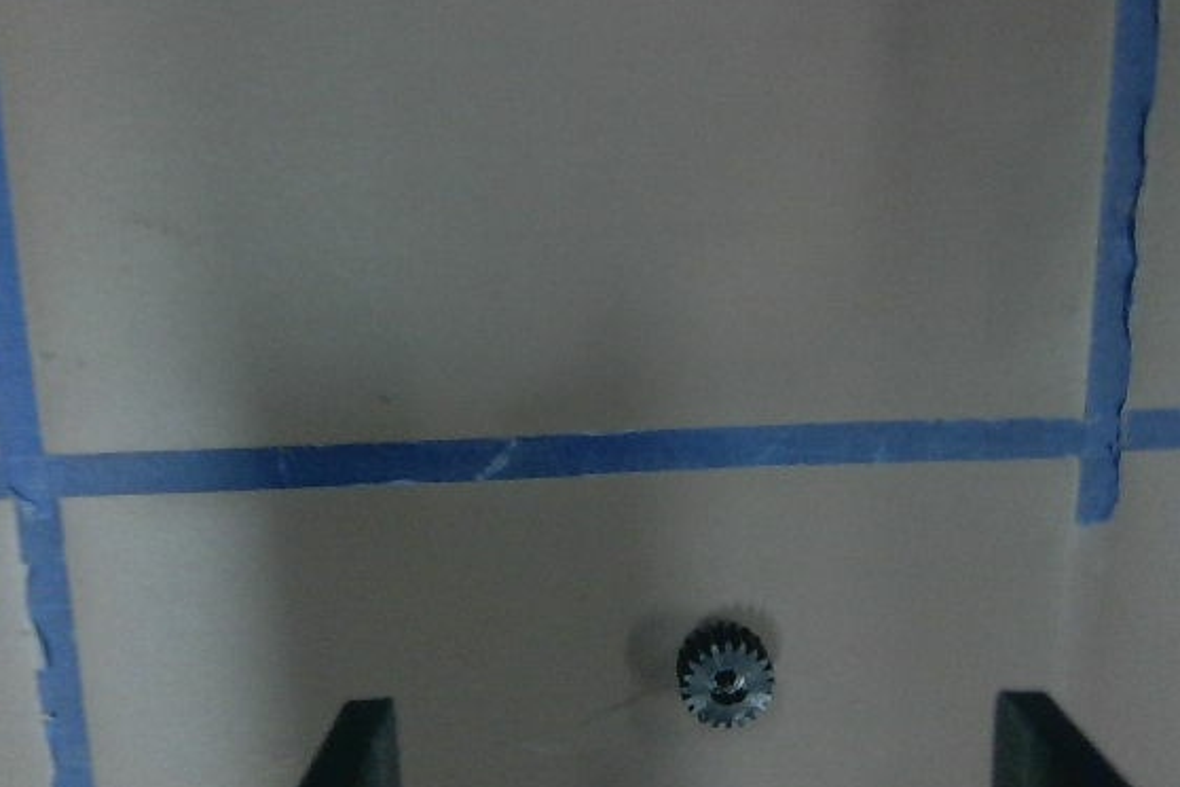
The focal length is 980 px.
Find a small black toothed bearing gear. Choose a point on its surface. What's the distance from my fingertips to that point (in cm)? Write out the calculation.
Where the fingertips would meet: at (688, 716), depth ≈ 16.0 cm
Small black toothed bearing gear: at (726, 680), depth ≈ 23.0 cm
Ahead = object depth - fingertip depth = 23.0 - 16.0 = 7.0 cm
Right of the fingertips ≈ 1.4 cm
Down from the fingertips ≈ 1.7 cm
Distance = √(ahead² + right² + down²) = √(7.0² + 1.4² + 1.7²) = 7.3 cm
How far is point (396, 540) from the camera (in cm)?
22.4
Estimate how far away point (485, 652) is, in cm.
23.1
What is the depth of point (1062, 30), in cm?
20.7
